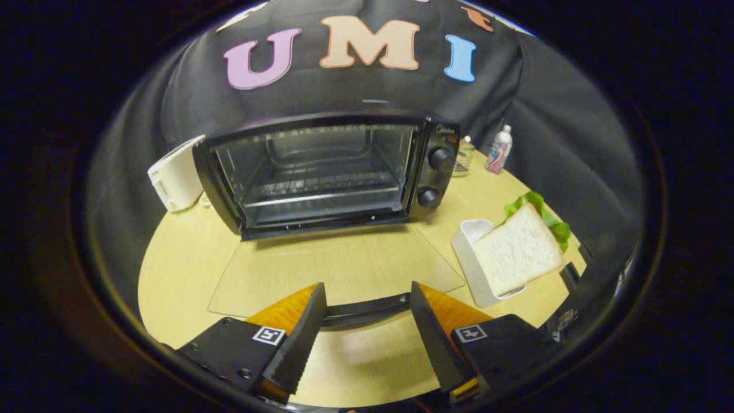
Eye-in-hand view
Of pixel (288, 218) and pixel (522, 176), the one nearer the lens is pixel (288, 218).
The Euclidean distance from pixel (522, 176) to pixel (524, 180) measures 3.3 centimeters.
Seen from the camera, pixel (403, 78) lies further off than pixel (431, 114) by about 31.2 centimeters.
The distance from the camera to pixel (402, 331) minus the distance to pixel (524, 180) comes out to -57.4 centimeters.
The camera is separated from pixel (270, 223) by 25.3 centimeters.
